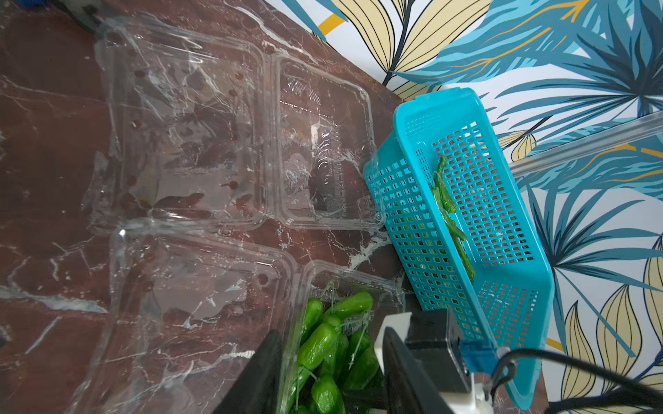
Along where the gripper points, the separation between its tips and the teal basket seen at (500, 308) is 20.7 centimeters.
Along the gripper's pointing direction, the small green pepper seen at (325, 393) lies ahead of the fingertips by 4.5 centimeters.
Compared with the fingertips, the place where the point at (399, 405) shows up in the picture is lower.
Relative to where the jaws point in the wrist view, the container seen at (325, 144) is 1.4 centimeters up.
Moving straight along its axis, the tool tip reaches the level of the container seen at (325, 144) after 26.0 centimeters.
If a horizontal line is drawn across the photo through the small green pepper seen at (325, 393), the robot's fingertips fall above it.
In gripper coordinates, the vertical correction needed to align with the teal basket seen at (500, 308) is 22.5 centimeters down.
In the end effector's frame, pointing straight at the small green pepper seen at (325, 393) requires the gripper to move down.
